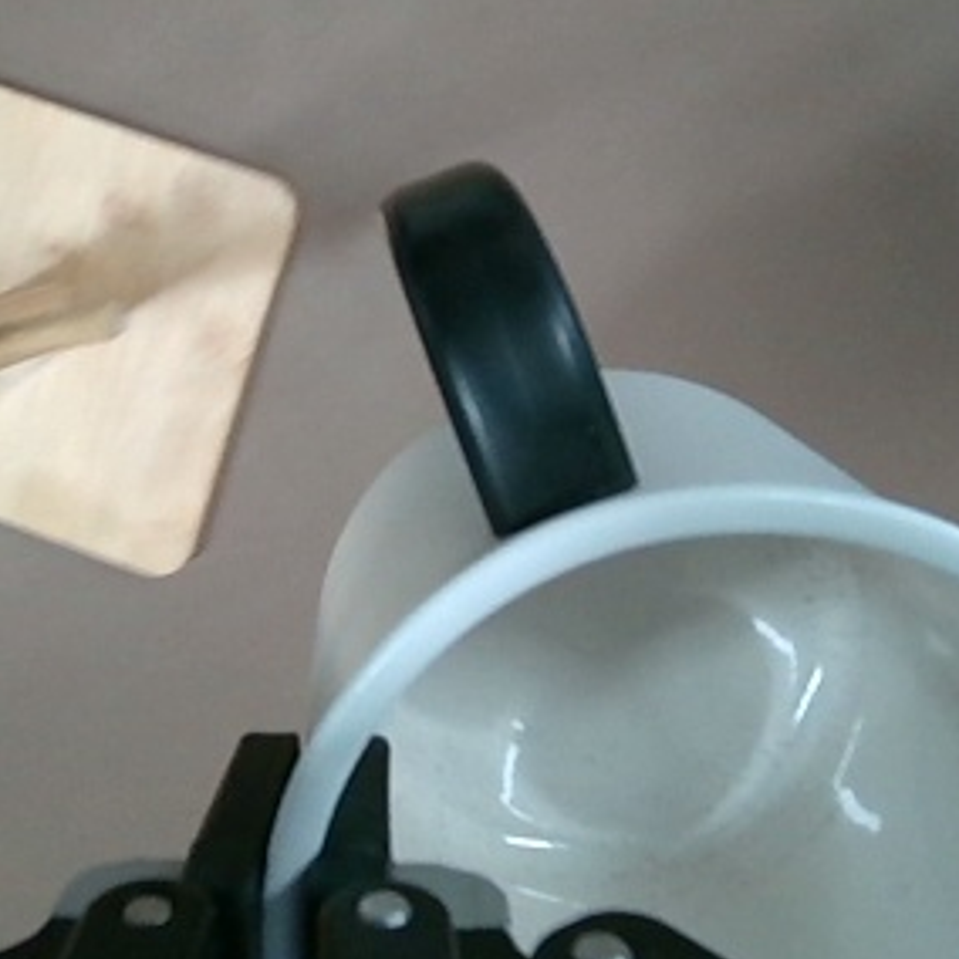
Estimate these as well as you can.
<question>Which would be the incorrect pick if the instruction was 'take the one on the right in this view', the cup or the black loop handle?</question>
<answer>the black loop handle</answer>
<question>After a left-right flip of the picture, where would the cup sit relative to the black loop handle: left or right?</question>
<answer>left</answer>
<question>If someone viewed this photo upside down, would the black loop handle look higher than the cup to them?</question>
<answer>no</answer>
<question>Suppose one were moved onto the camera's line of sight to the other, both keeping their distances. Which of the black loop handle or the cup would be blocked?</question>
<answer>the cup</answer>
<question>Would an on-camera flash light the black loop handle less strongly than the cup?</question>
<answer>no</answer>
